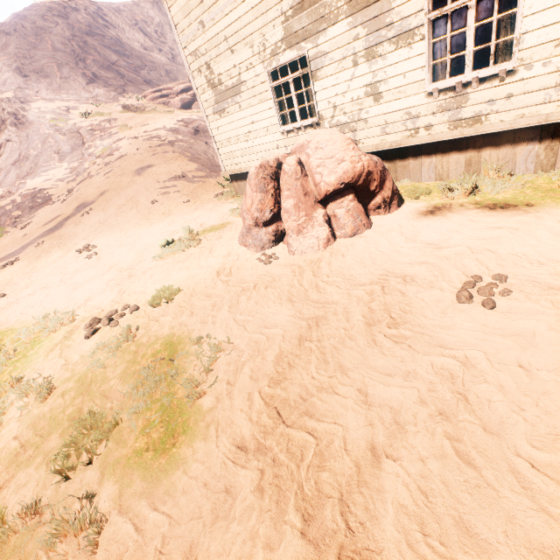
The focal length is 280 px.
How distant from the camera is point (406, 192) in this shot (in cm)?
636

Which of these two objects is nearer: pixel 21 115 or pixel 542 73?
pixel 542 73

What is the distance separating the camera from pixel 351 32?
19.5ft

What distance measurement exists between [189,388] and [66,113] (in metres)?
35.2

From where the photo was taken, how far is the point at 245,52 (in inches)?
302

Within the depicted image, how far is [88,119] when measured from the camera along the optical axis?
24.9 meters

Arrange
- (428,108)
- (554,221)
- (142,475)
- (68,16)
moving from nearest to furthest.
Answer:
1. (142,475)
2. (554,221)
3. (428,108)
4. (68,16)

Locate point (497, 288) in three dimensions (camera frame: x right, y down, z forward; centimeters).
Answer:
(237, 9, 306)

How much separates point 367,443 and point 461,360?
1138mm

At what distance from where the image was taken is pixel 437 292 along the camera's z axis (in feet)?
10.6

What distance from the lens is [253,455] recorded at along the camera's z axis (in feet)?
7.35

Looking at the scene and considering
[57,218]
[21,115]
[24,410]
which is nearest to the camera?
[24,410]

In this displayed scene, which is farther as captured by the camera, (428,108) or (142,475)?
(428,108)

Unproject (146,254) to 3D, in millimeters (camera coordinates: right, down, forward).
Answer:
(-3723, -720, 7812)

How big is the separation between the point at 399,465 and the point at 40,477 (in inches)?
123

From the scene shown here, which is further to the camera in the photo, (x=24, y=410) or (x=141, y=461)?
(x=24, y=410)

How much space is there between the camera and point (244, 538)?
179cm

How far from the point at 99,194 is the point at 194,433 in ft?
57.4

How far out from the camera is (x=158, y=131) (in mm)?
21531

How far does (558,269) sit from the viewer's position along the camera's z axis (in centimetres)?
305

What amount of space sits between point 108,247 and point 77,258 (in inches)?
38.8

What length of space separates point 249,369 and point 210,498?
1158 millimetres

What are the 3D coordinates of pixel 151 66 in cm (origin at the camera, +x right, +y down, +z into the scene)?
(-1927, -3203, 4209)
